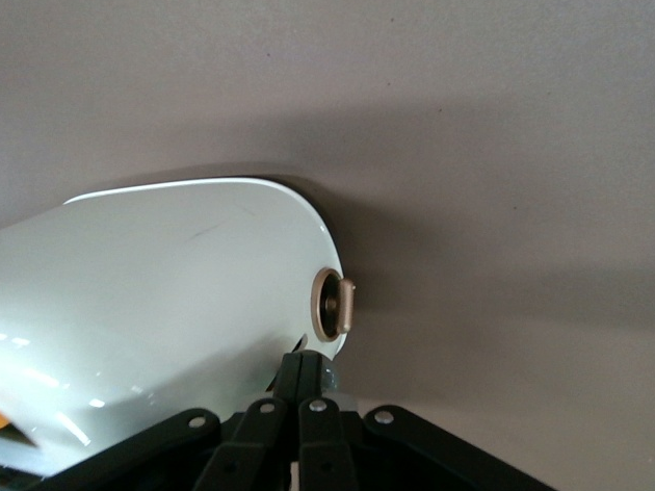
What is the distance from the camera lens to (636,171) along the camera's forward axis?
178mm

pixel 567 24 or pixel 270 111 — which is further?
pixel 270 111

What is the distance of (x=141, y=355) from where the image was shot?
0.126m

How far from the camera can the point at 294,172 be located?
236 mm

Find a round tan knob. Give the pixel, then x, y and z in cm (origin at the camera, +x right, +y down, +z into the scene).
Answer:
(334,307), at (0.4, 3.2, 21.0)

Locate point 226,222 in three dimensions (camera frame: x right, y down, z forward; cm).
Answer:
(-4.7, -1.1, 18.6)

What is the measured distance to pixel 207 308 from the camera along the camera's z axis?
0.147 meters

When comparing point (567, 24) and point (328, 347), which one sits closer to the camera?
point (567, 24)

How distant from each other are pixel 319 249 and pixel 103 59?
183mm

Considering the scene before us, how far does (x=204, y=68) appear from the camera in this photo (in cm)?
22.8

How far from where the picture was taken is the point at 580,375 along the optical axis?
0.748ft

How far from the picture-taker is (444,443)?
94 millimetres

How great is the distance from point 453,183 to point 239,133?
12.6 centimetres

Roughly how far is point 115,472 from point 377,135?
0.180 meters

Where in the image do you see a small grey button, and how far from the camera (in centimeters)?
(330,379), 14.5 centimeters

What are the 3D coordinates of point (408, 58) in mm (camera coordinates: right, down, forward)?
(39, -90, 191)

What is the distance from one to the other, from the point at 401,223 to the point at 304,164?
6.5 cm

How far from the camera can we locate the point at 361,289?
10.01 inches

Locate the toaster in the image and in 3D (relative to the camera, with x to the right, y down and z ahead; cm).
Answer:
[152,276], at (-6.5, 1.1, 14.8)

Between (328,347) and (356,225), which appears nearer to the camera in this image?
(328,347)
